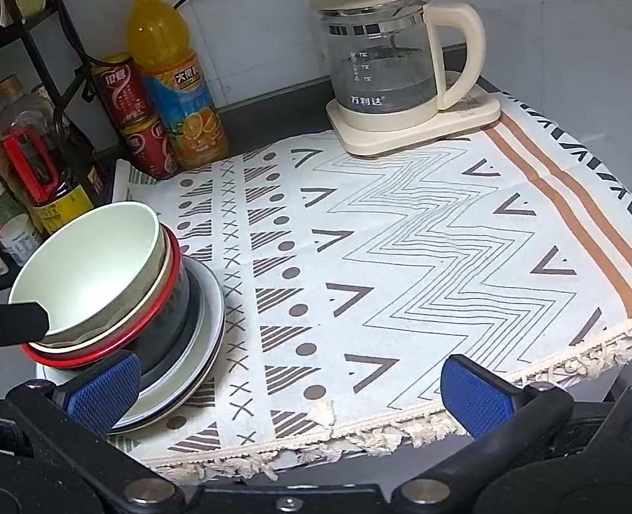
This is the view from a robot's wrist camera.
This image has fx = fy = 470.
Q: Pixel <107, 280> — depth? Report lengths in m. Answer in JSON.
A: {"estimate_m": 0.420}
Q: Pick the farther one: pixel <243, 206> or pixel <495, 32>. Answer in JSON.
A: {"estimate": "pixel <495, 32>"}
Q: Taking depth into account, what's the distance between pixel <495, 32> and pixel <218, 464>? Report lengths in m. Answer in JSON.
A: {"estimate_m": 0.776}
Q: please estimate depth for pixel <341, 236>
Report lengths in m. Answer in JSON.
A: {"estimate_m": 0.501}
